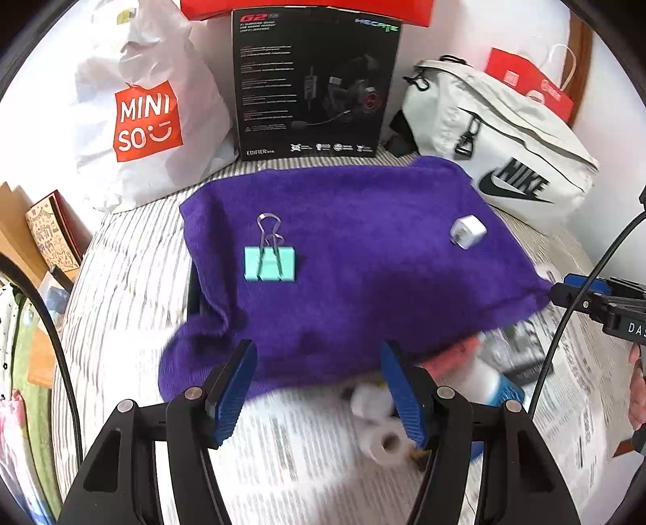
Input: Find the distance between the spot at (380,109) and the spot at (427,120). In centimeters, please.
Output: 7.6 centimeters
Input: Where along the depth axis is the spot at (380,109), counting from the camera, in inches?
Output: 11.2 inches
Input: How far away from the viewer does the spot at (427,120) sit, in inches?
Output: 11.4 inches
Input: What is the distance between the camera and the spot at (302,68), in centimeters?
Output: 22.2 centimeters
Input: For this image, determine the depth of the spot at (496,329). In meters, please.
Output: 0.194 meters
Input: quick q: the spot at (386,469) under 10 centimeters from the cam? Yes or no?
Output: No
